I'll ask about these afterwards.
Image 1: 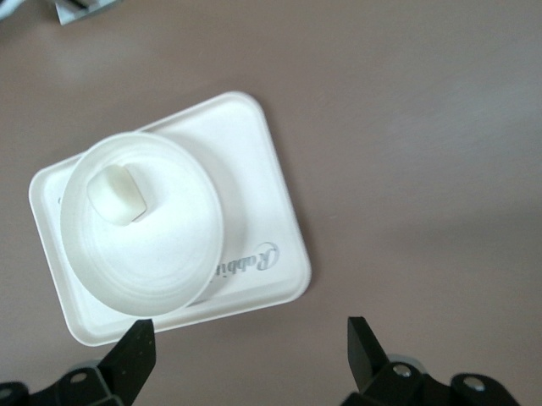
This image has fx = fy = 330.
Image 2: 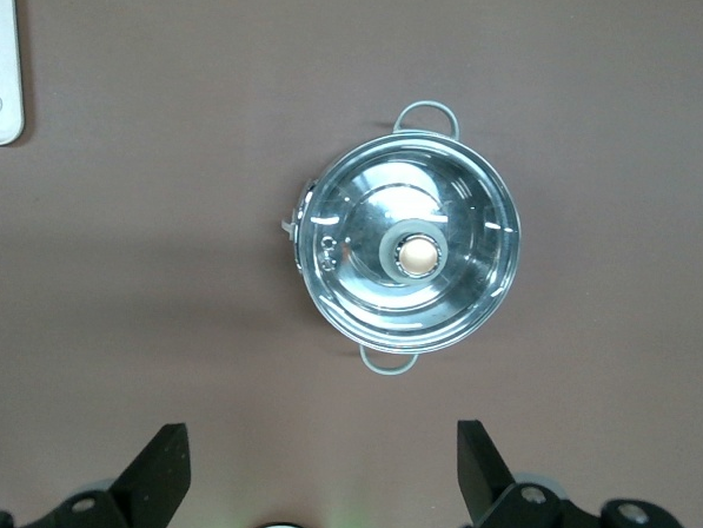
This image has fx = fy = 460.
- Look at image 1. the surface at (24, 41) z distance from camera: 38.6 centimeters
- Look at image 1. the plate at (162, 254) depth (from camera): 36.3 centimeters
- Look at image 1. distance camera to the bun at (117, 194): 32.8 centimeters
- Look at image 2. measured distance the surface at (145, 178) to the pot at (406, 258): 37.5 centimeters
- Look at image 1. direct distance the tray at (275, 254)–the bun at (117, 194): 17.0 centimeters
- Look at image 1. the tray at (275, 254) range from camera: 33.2 centimeters
